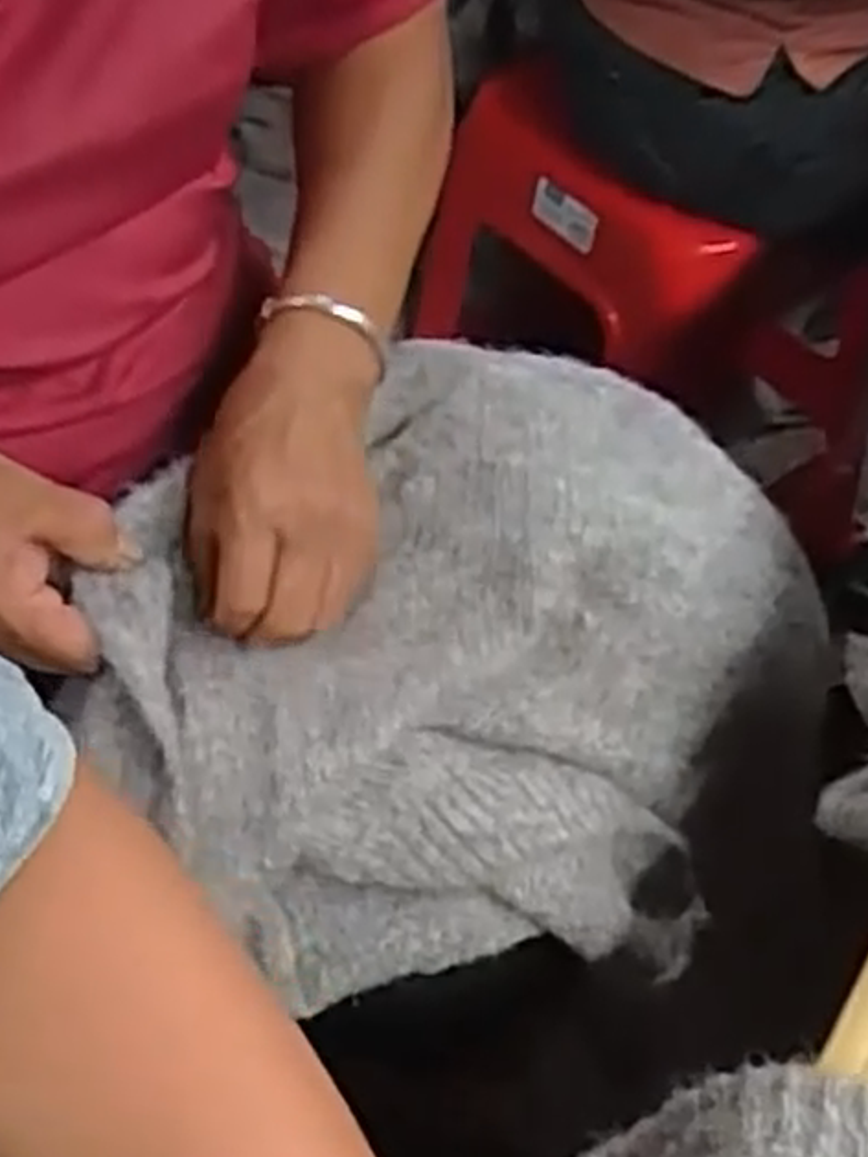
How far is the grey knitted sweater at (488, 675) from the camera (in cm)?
57.7
